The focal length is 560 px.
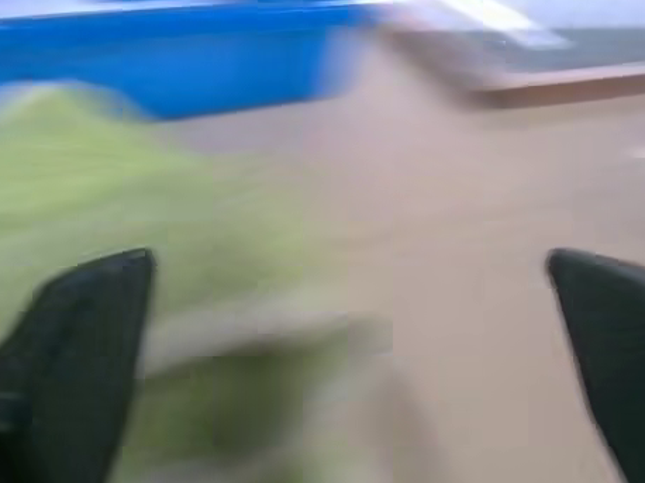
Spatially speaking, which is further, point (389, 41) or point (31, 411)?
point (389, 41)

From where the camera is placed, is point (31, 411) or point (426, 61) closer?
point (31, 411)

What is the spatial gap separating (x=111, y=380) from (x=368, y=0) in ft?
0.865

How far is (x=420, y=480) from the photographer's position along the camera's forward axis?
0.500 ft

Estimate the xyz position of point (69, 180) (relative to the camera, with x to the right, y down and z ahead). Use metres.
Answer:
(-0.079, -0.019, 0.172)

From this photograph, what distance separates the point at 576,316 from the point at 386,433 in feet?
0.272

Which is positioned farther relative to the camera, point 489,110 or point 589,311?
point 489,110

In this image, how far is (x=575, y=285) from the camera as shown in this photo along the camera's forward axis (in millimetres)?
95

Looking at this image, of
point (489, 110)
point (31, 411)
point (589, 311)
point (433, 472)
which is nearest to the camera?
point (31, 411)

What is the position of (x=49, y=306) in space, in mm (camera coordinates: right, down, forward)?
(-35, 8, 71)

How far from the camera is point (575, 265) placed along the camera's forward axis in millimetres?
95

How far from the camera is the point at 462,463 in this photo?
0.518 ft

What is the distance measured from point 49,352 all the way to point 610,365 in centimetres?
7.7

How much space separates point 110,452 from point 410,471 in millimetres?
100

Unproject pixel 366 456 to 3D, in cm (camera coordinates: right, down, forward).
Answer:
(1.2, 6.0, 15.4)

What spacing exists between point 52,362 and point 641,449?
0.076m

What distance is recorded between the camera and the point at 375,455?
15.5cm

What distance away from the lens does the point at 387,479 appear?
0.151 metres

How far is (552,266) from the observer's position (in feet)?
0.339

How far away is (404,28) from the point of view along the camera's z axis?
0.406 m

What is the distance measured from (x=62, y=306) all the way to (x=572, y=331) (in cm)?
8.1

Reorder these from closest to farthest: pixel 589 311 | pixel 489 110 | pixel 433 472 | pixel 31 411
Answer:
pixel 31 411, pixel 589 311, pixel 433 472, pixel 489 110

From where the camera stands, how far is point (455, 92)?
35.1 cm
